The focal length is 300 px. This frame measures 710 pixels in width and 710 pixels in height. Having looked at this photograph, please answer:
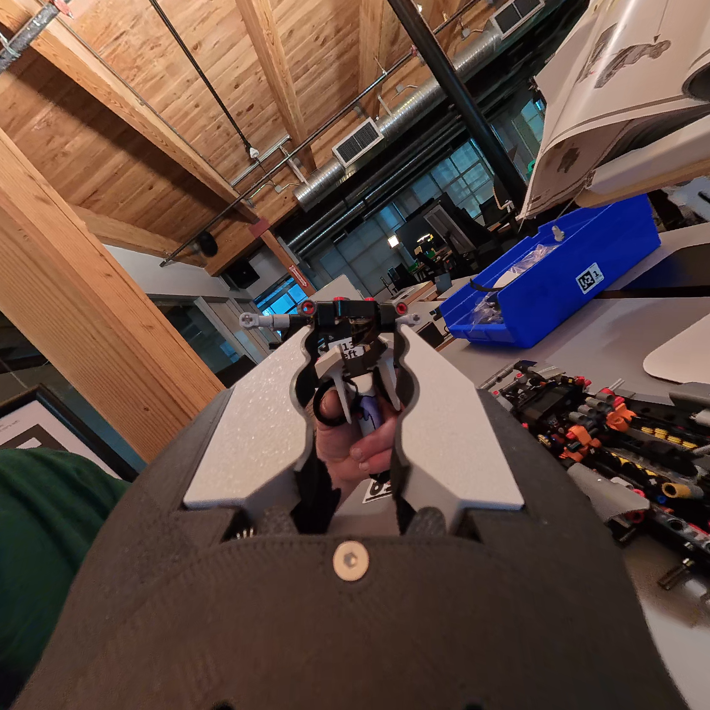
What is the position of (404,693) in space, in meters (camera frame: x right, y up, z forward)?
(0.006, -0.042, 0.037)

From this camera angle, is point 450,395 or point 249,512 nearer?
point 249,512

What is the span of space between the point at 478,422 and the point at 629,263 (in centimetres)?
55.8

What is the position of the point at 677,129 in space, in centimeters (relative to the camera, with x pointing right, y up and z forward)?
(20.5, 14.3, 19.0)

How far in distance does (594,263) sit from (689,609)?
43.8 cm

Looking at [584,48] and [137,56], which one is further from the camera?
[137,56]

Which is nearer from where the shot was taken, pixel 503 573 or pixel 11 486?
pixel 503 573

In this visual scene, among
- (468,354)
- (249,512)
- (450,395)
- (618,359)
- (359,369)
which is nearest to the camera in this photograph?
(249,512)

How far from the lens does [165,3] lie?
2.12 m

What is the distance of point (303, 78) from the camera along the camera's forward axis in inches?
137.88

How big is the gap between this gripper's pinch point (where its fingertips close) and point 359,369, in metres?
0.14

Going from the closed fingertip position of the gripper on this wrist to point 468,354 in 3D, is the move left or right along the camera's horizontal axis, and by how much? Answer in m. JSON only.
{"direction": "right", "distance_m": 0.222}

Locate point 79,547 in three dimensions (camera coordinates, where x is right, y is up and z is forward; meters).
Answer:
(-0.292, -0.204, 0.316)

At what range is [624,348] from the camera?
324mm

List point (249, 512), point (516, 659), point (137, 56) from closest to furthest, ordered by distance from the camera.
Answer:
1. point (516, 659)
2. point (249, 512)
3. point (137, 56)

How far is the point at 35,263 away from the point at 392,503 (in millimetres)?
803

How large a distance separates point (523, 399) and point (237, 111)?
436.2 centimetres

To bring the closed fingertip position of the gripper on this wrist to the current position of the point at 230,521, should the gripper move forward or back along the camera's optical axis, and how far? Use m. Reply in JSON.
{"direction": "back", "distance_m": 0.094}

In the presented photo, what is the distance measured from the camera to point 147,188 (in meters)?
3.40

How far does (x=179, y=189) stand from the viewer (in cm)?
372.6

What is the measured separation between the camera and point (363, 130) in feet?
13.56

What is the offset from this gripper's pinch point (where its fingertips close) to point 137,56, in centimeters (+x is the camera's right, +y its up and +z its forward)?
(-166.5, 227.3, 212.7)

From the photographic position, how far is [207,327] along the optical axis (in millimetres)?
4400

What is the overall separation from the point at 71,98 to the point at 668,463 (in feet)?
11.94

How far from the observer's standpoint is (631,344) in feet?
1.06

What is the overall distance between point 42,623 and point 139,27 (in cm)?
344.4

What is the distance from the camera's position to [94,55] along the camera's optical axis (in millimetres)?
2098
